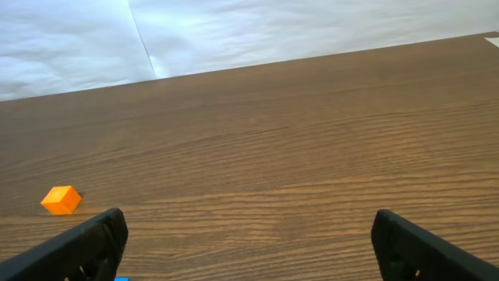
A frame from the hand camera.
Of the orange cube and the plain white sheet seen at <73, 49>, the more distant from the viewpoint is the plain white sheet.
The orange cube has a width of 39 mm.
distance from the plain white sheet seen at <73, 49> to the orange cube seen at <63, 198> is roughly 426 mm
